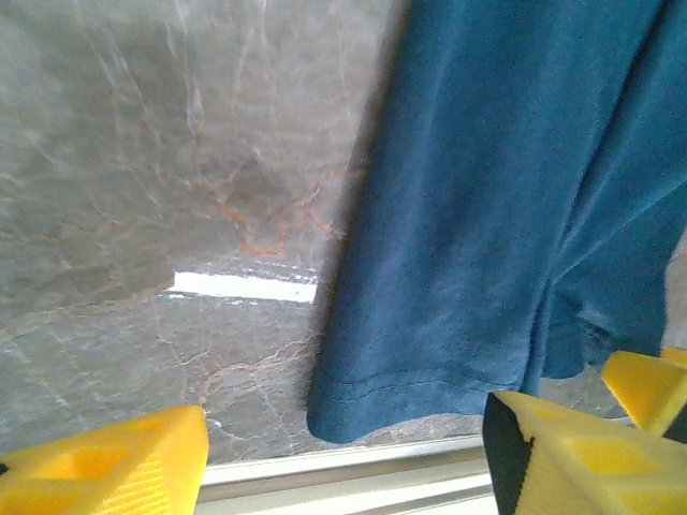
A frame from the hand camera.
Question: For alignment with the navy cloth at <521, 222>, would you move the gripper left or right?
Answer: Right.

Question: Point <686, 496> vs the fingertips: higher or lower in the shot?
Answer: Lower.

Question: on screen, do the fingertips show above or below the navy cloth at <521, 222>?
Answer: Below.

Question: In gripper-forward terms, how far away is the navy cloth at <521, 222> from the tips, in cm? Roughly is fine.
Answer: 8 cm.

